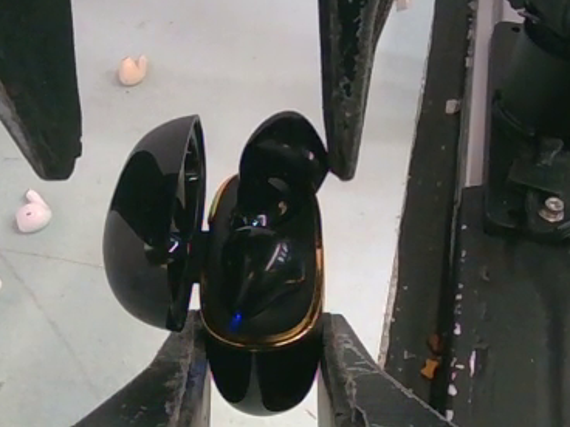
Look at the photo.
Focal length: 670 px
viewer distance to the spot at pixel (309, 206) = 0.135 m
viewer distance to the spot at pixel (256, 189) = 0.137 m
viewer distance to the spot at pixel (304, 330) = 0.114 m
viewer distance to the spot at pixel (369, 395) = 0.095 m
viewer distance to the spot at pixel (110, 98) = 0.440 m
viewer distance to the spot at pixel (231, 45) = 0.480 m
